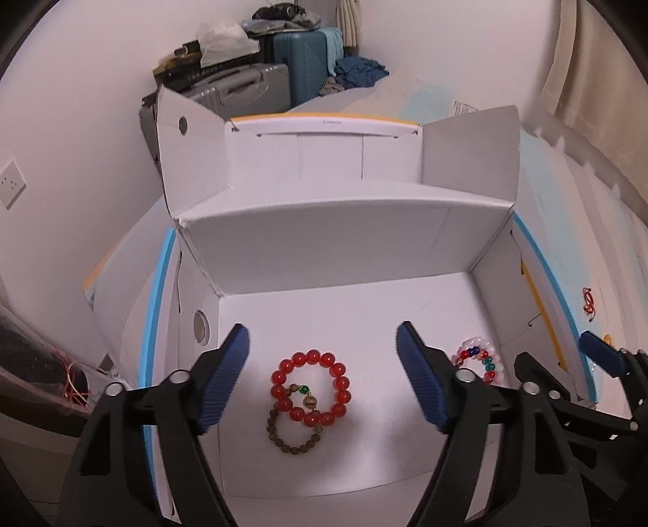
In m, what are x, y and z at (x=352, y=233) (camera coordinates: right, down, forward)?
(0.027, -0.029, 0.217)

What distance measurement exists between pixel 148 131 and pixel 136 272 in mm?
511

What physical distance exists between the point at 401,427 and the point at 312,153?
39.5 centimetres

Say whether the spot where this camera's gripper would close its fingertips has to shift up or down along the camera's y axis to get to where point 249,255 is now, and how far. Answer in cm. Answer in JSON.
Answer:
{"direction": "up", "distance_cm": 4.4}

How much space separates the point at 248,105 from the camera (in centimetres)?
57.8

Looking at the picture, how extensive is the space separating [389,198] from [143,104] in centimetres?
70.7

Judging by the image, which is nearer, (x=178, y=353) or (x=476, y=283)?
(x=178, y=353)

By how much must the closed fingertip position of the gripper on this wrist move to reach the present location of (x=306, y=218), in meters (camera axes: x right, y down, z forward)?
(-0.012, -0.073, 0.066)

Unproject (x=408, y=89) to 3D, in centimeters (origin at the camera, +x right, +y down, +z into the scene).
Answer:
(34.8, -71.5, 77.8)

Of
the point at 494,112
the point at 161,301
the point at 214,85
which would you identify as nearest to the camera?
the point at 161,301

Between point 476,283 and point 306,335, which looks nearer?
point 306,335

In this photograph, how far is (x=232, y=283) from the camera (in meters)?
0.252

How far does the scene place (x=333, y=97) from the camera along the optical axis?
2.386ft

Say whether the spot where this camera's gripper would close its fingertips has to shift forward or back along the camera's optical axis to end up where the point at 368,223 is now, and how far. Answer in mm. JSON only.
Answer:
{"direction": "forward", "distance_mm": 78}

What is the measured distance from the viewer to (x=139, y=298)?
0.887 ft

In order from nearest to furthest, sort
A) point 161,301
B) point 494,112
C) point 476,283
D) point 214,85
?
1. point 161,301
2. point 494,112
3. point 476,283
4. point 214,85

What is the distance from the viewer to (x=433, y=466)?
16.6 cm

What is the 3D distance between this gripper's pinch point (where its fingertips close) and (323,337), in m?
0.122

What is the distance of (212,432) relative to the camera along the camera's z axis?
0.175m

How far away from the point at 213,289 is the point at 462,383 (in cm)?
24.9

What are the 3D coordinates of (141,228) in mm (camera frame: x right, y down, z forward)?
(-328, -68, 361)

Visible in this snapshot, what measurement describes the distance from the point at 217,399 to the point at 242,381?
165mm

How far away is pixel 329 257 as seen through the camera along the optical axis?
9.39 inches

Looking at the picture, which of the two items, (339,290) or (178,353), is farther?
(339,290)

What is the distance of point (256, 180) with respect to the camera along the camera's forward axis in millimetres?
381

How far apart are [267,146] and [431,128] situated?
28.2 cm

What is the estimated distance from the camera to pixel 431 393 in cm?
6.9
